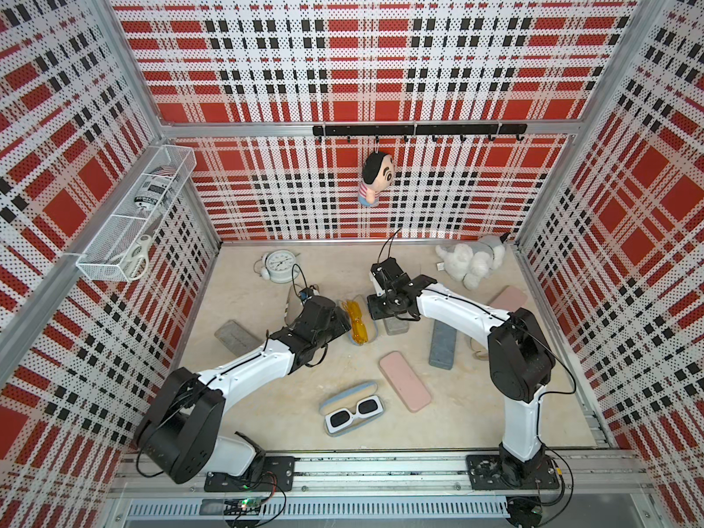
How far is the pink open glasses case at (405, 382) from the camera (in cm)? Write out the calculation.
Edges: (384, 352), (426, 411)
Physical size: about 18.6 cm
Size in pixels = sqrt((426 - 384)^2 + (411 - 352)^2) = 72 px
Focal length: about 320 px
Depth = focal length * physical size / size in pixels = 320 * 18.6 / 72 = 82.7 cm
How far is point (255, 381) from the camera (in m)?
0.53
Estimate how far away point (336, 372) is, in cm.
91.5
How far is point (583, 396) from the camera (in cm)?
88.5
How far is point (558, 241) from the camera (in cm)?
106.3
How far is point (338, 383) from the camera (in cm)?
89.3
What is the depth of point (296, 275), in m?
1.12
